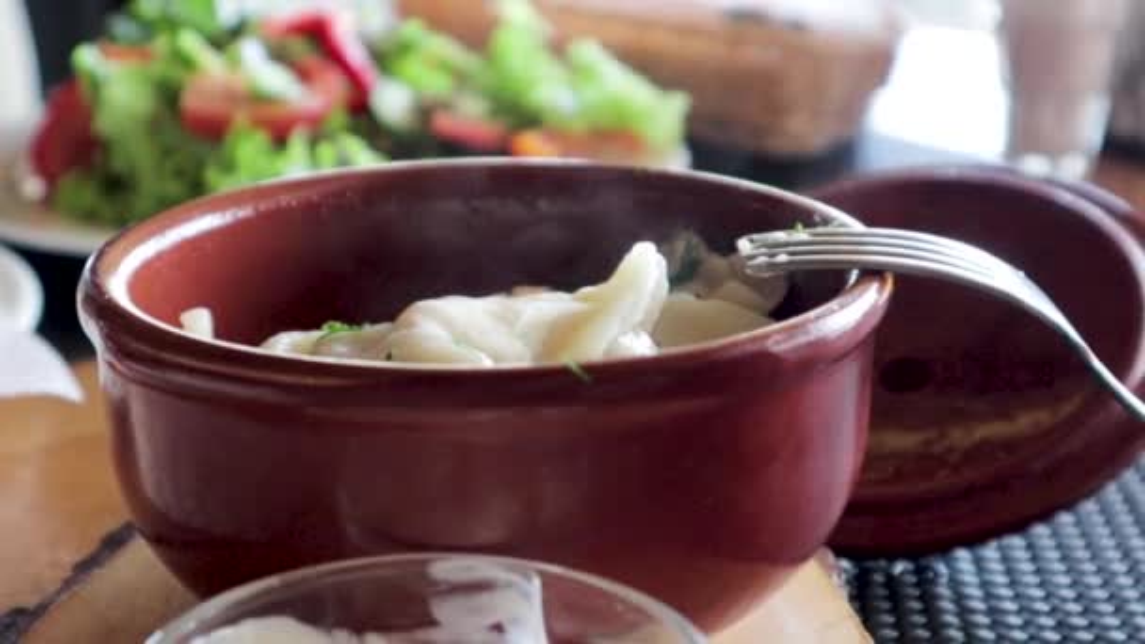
1. The pile of dumplings at pixel (562, 319) and the brown clay pot at pixel (475, 437): distance?
0.052 m
2. Report the longest visible dimension of the brown clay pot at pixel (475, 437).
0.137 m
3. Need to know how long the pile of dumplings at pixel (562, 319) is before moving on.
0.114 m
